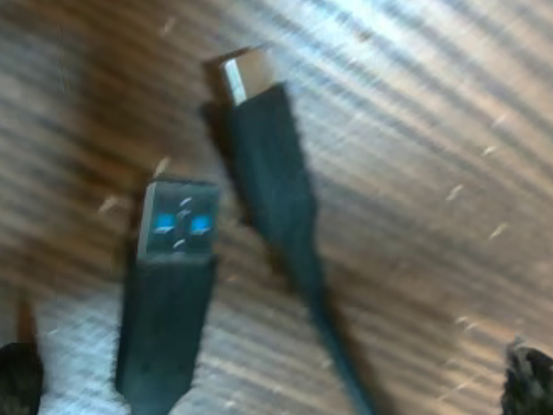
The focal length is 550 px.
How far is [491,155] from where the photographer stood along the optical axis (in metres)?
0.101

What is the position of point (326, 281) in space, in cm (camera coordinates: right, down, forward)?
(0.9, 1.4, 10.3)

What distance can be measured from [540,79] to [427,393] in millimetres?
67

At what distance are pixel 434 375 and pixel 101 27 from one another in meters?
0.092

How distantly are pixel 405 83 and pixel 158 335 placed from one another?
61mm

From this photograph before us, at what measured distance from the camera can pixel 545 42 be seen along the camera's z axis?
9.6 cm

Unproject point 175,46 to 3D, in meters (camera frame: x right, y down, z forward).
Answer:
(-0.016, -0.026, 0.085)

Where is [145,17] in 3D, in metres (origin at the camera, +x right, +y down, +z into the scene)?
(-0.020, -0.030, 0.083)

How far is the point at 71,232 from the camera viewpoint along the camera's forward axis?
0.302 ft

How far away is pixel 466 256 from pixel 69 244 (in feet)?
0.242

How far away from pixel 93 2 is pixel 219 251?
4.6 cm

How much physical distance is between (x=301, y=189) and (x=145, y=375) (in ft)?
0.141

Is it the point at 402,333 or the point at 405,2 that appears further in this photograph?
the point at 402,333

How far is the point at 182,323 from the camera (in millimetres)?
96

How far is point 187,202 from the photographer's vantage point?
91 millimetres

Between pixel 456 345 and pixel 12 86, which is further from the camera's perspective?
pixel 456 345

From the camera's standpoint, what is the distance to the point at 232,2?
3.34 inches

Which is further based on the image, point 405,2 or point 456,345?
point 456,345

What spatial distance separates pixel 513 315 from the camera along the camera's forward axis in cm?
11.4

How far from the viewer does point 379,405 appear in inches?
4.52

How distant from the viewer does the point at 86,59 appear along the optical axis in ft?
0.275
